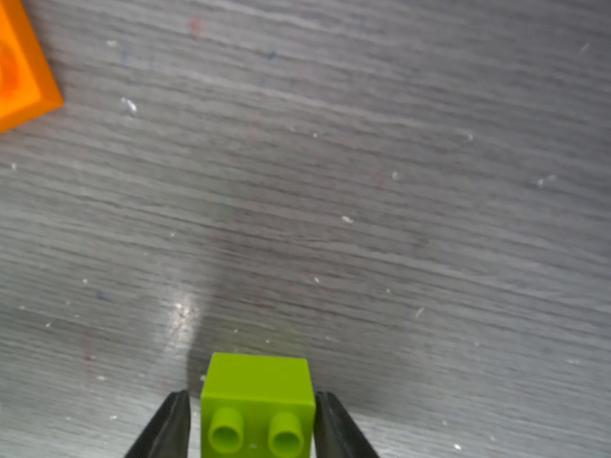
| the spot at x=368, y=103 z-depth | 3 inches |
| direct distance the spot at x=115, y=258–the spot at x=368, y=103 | 3 inches |
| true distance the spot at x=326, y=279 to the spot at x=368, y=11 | 3 inches |
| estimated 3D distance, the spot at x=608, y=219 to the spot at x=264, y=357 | 4 inches |
